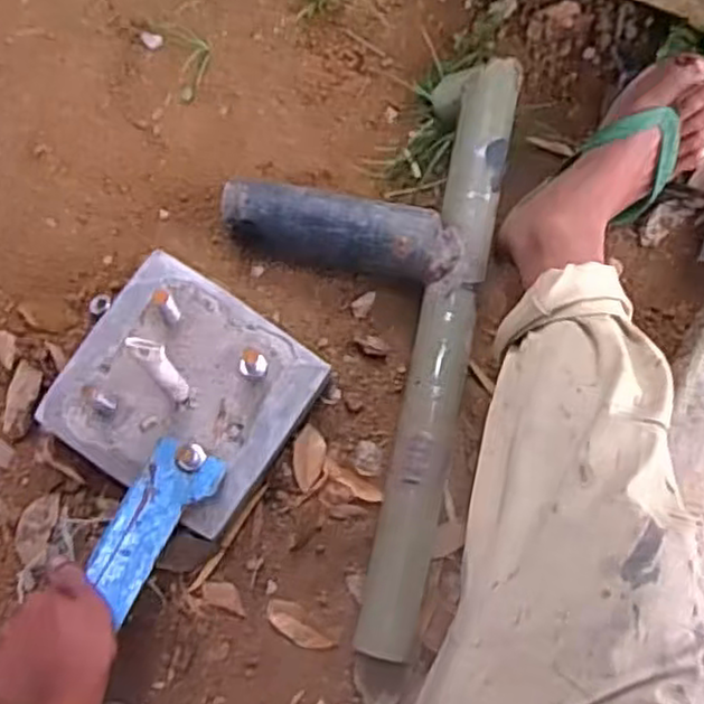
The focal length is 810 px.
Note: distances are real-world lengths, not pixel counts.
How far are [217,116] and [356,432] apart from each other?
41.2 centimetres

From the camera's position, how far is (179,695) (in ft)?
2.450

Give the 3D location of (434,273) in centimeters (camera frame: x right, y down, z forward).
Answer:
(8.1, -7.7, 79.6)

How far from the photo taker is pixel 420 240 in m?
0.795

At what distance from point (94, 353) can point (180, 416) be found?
10.3cm

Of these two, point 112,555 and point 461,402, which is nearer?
point 112,555

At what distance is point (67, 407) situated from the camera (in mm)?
749

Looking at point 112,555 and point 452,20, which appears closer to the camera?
point 112,555

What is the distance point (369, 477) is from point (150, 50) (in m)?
0.572

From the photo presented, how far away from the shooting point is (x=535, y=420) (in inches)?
24.95

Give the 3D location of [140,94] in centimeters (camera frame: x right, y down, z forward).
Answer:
(-24.9, -30.3, 95.4)

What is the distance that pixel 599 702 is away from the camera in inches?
17.93

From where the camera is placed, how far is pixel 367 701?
0.752 m

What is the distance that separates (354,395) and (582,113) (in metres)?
0.407

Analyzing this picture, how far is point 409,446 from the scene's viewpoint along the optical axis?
76.5 cm

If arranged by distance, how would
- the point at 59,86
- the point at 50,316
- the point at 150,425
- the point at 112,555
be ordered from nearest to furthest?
the point at 112,555, the point at 150,425, the point at 50,316, the point at 59,86

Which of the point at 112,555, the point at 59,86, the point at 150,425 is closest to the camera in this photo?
the point at 112,555

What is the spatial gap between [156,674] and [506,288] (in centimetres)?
52.5

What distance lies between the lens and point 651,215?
0.877 metres

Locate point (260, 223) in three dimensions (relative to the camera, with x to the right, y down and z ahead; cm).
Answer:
(-9.4, -13.2, 83.0)

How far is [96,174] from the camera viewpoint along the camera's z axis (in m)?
0.921

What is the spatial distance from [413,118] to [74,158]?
1.280ft
